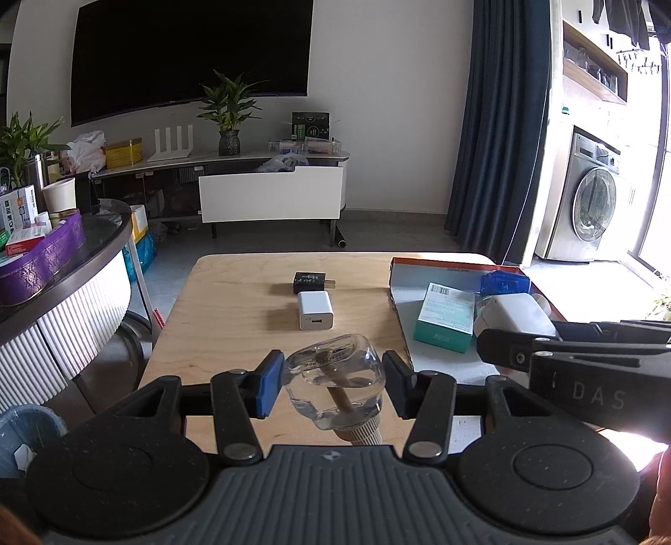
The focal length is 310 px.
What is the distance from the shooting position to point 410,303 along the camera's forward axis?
0.440m

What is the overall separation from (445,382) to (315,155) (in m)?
1.354

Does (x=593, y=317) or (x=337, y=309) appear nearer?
(x=337, y=309)

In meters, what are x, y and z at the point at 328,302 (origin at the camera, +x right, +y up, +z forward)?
(-0.007, -0.017, 0.392)

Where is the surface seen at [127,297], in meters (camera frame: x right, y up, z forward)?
(-0.495, -0.022, 0.634)

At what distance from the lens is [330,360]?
134 millimetres

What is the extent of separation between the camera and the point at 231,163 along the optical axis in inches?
48.93

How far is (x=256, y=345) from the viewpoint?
0.352 meters

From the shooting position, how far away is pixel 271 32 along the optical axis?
44.53 inches

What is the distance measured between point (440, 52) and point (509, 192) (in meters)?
0.880

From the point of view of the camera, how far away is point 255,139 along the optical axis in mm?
1472

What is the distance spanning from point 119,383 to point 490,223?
1.622 m

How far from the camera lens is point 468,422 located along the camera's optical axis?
0.263 m

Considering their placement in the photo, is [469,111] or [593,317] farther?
[469,111]

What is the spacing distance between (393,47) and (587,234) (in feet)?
5.272

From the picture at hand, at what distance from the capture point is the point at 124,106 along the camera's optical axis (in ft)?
3.826

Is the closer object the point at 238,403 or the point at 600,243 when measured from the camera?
the point at 238,403

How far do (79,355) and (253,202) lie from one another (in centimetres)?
93.4

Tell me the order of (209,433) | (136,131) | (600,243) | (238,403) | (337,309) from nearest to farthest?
(238,403), (209,433), (337,309), (136,131), (600,243)

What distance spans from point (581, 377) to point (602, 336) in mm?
82

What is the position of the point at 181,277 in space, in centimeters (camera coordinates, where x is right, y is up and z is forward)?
(-63.8, 4.6, 120.0)

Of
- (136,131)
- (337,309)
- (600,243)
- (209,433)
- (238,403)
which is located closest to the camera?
(238,403)

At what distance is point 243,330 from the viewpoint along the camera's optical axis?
375 mm
